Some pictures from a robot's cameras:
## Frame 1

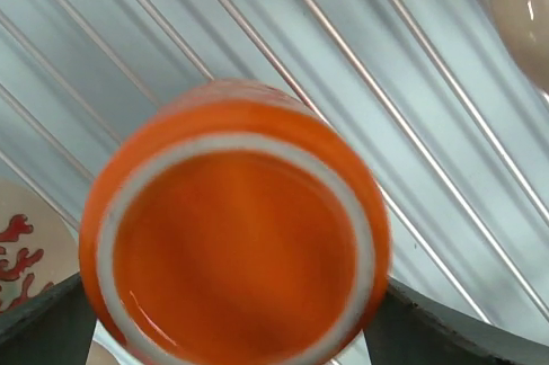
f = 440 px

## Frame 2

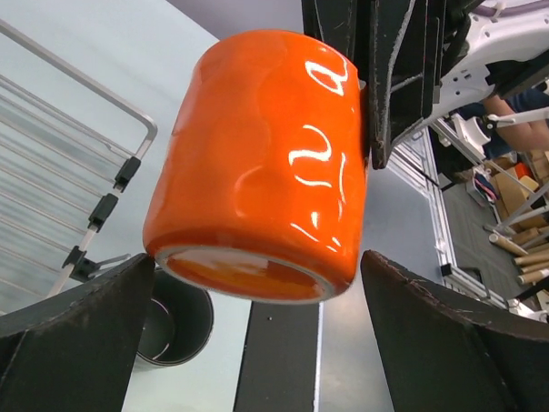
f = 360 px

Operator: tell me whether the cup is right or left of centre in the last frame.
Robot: left
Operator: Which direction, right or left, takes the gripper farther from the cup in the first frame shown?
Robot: left
